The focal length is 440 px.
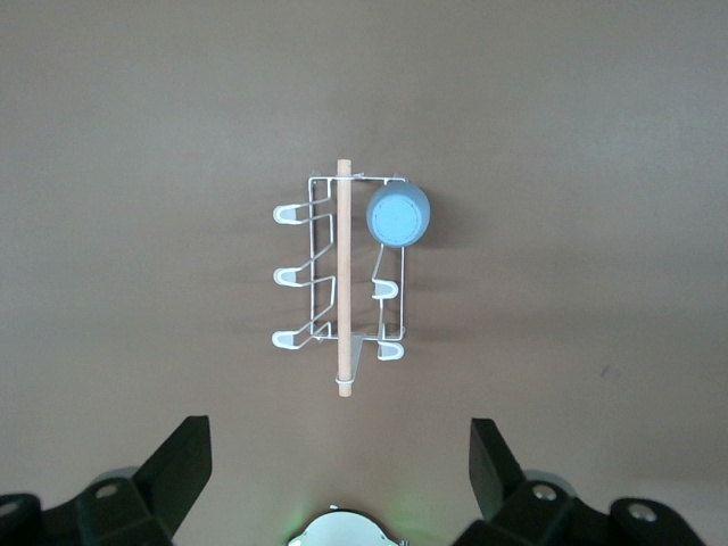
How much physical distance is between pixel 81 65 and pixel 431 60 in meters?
0.475

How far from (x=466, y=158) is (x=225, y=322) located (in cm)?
41.8

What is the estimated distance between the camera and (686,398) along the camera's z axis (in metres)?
0.636

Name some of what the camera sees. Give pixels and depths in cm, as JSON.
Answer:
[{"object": "rack", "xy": [338, 276], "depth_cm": 45.4}]

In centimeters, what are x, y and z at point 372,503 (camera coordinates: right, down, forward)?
(0.8, 36.1, 70.2)

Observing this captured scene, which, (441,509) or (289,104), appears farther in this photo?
(441,509)

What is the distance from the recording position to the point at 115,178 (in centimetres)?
62.5

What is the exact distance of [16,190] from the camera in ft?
2.091

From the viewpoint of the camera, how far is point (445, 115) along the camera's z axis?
580 millimetres

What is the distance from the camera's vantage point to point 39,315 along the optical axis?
674 millimetres

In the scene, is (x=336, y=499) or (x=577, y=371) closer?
(x=577, y=371)

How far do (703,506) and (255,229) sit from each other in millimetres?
792

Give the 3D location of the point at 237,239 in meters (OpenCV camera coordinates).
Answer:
(-0.187, -0.055, 0.631)

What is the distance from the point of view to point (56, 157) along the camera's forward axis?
2.048 ft

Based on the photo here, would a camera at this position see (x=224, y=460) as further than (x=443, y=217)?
Yes

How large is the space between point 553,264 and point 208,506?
66.4 centimetres

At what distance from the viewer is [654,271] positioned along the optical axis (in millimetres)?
603

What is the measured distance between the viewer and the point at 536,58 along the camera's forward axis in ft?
1.835
